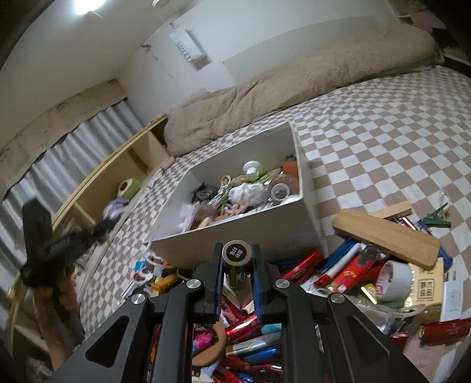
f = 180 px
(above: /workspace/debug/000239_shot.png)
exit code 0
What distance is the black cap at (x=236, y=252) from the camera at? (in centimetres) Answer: 9.8 centimeters
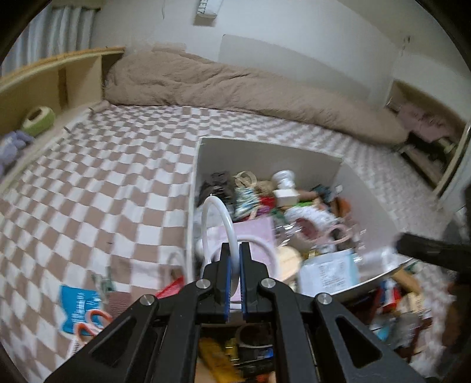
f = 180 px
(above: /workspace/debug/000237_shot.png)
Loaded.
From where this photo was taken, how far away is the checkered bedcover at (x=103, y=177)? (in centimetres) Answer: 31.6 centimeters
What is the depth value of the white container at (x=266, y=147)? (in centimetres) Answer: 31.0 centimeters
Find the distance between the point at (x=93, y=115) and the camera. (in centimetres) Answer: 50.7 centimeters
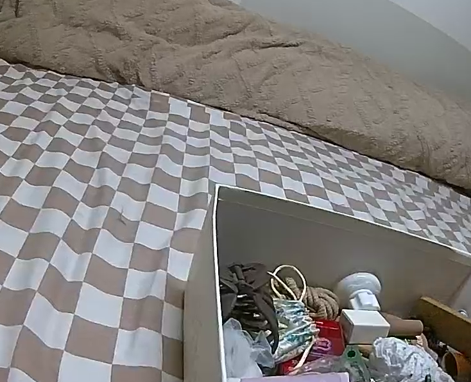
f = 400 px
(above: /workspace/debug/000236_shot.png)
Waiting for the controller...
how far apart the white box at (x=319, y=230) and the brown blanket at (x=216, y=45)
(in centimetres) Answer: 62.9 centimeters
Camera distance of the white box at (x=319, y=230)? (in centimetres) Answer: 34.3 centimeters
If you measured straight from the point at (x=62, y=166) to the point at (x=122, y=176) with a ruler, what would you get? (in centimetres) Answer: 7.9 centimeters
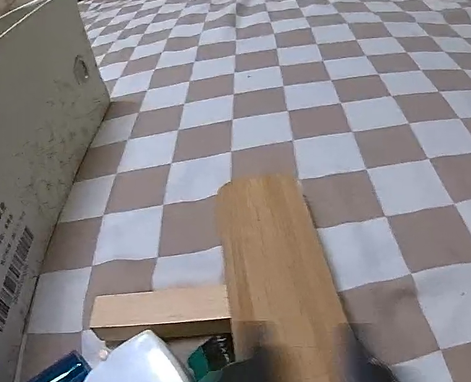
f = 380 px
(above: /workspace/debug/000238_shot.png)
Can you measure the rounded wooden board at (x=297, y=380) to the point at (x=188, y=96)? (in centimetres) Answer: 24.9 centimeters
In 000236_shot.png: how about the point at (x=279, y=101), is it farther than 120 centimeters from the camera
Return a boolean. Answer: False
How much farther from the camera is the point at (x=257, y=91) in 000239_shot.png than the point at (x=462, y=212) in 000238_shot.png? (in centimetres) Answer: 67.1 centimeters
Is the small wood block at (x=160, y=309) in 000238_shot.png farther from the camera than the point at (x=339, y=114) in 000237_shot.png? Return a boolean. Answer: False
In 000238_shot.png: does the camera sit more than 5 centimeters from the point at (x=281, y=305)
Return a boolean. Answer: True
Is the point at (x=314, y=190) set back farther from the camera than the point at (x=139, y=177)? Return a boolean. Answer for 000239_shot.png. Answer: False
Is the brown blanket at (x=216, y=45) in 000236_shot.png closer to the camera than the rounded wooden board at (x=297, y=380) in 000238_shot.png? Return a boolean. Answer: False
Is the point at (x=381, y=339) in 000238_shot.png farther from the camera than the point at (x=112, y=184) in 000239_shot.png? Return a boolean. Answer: False
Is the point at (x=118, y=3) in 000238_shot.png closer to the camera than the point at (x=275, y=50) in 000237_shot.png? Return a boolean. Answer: True
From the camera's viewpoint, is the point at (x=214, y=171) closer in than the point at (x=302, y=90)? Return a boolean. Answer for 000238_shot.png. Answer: True
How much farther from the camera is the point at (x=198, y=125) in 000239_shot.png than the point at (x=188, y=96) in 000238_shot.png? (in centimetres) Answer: 67.1 centimeters
